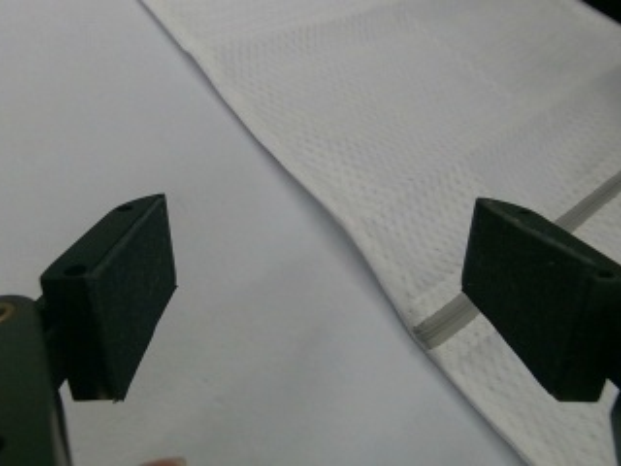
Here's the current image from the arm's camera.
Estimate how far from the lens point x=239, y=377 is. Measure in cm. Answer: approximately 17.2 centimetres
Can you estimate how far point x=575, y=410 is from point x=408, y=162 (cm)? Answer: approximately 15.2 centimetres
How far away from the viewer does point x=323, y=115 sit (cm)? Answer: approximately 27.1 centimetres
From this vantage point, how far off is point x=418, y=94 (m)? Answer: approximately 0.302 metres
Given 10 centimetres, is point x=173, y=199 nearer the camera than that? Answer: nope
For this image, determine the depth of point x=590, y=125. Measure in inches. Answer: approximately 12.5 inches
